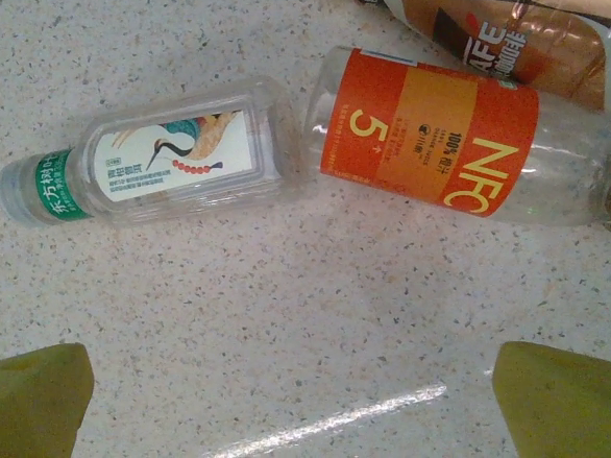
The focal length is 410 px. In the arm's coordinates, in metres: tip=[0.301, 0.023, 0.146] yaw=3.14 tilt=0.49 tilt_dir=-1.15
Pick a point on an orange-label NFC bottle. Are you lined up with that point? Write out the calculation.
Orange-label NFC bottle: at (440, 140)
Spot straight below the gripper: (342, 270)
Error right in the image ≈ 0.043 m
Error up in the image ≈ 0.060 m
Image right, in the arm's axes = (cos(yaw), sin(yaw)) = (cos(3.14), sin(3.14)) = (-1.000, 0.002)
Image up, in the arm's axes = (-sin(yaw), cos(yaw)) = (-0.002, -1.000)
Move = error right * image right + error up * image up = 0.043 * (-1.000, 0.002) + 0.060 * (-0.002, -1.000) = (-0.043, -0.060) m
Target = tip + move = (0.301, 0.023) + (-0.043, -0.060) = (0.258, -0.037) m
Length of the move = sqrt((-0.043)^2 + (-0.060)^2) = 0.074 m
Lined up (within 0.02 m)? 0.074 >= 0.02, so no
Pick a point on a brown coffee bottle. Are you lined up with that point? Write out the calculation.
Brown coffee bottle: at (493, 4)
Spot straight below the gripper: (342, 270)
Error right in the image ≈ 0.064 m
Error up in the image ≈ 0.112 m
Image right, in the arm's axes = (cos(yaw), sin(yaw)) = (cos(3.14), sin(3.14)) = (-1.000, 0.002)
Image up, in the arm's axes = (-sin(yaw), cos(yaw)) = (-0.002, -1.000)
Move = error right * image right + error up * image up = 0.064 * (-1.000, 0.002) + 0.112 * (-0.002, -1.000) = (-0.064, -0.112) m
Target = tip + move = (0.301, 0.023) + (-0.064, -0.112) = (0.237, -0.089) m
Length of the move = sqrt((-0.064)^2 + (-0.112)^2) = 0.129 m
Lined up (within 0.02 m)? 0.129 >= 0.02, so no
